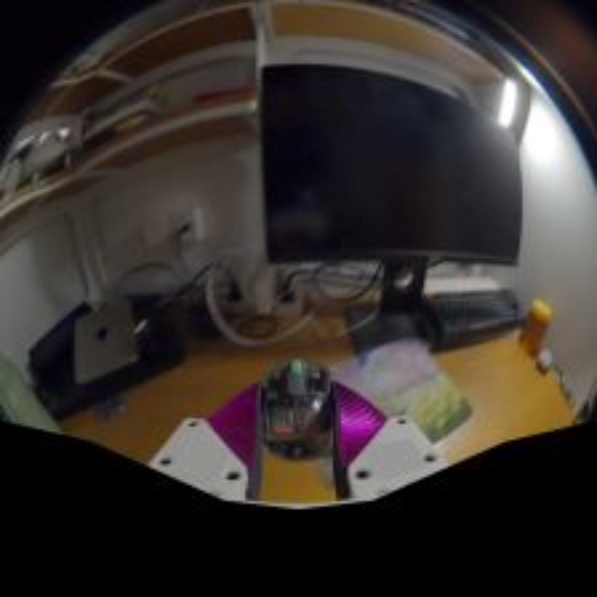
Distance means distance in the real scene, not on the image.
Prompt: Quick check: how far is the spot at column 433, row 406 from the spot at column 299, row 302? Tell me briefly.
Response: approx 36.7 cm

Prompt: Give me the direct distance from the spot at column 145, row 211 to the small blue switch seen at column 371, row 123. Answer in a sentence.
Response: I'd need a view that shows the small blue switch, and this one doesn't.

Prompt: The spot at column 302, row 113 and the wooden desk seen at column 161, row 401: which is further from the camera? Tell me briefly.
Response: I think the wooden desk seen at column 161, row 401.

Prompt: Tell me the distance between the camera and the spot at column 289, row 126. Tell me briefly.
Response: It's about 25.5 cm away.

